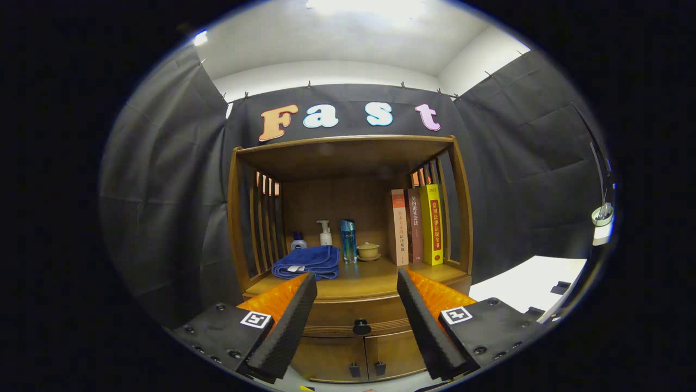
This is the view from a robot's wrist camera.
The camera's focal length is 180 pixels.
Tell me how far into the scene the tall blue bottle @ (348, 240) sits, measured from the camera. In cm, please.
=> 65.8
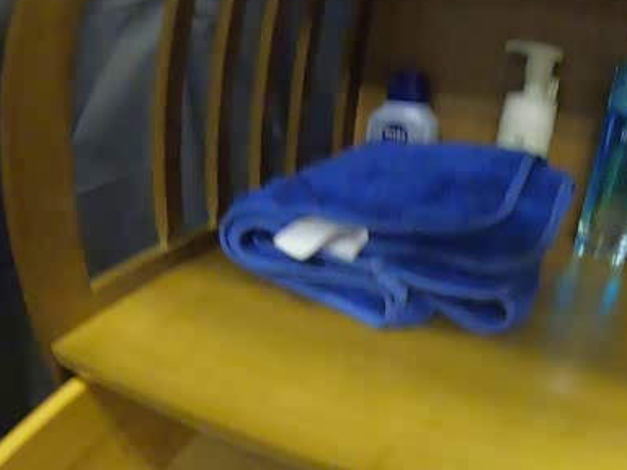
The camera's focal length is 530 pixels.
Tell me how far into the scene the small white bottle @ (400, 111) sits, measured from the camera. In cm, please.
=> 46.5
